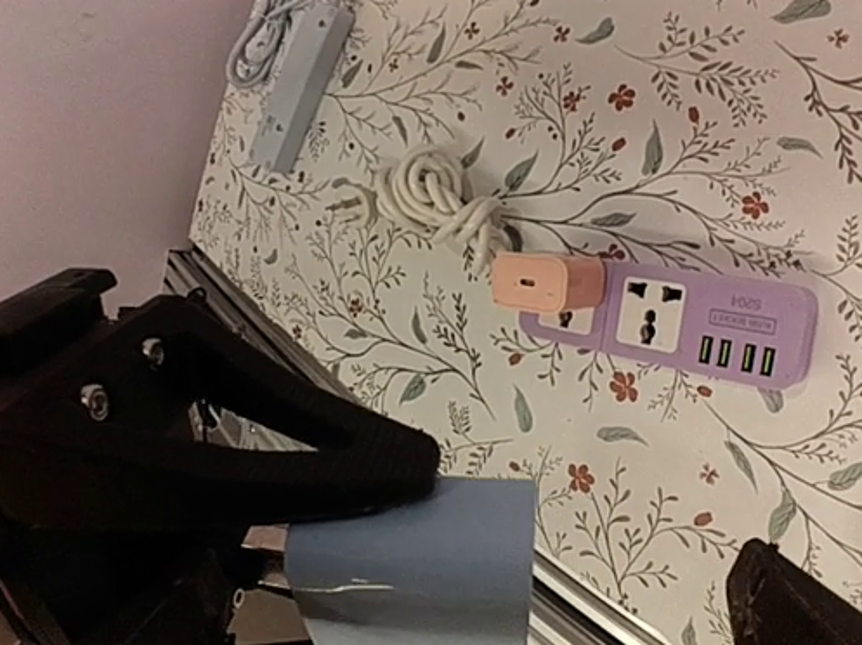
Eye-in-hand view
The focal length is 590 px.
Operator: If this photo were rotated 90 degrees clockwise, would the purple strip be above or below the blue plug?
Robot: below
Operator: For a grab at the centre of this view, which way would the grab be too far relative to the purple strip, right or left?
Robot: left
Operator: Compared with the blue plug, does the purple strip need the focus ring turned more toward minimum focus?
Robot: no
